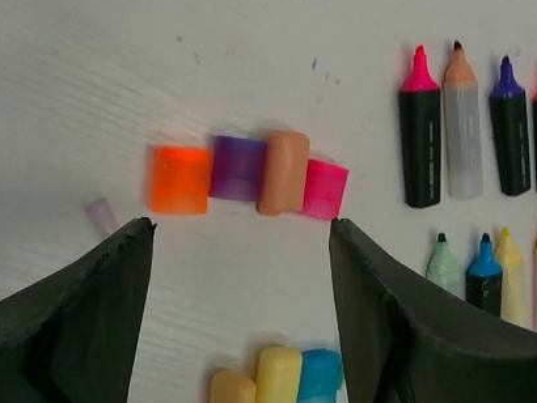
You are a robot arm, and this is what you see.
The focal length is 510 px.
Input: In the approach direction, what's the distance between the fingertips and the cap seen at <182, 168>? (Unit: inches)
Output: roughly 2.6 in
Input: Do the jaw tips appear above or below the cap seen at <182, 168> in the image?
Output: below
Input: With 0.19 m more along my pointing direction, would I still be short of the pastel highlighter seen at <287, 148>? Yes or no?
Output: no
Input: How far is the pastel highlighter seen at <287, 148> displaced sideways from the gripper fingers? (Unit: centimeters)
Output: right by 1.4 cm
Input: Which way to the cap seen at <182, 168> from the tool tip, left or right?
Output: left
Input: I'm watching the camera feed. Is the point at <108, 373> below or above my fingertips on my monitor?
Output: below
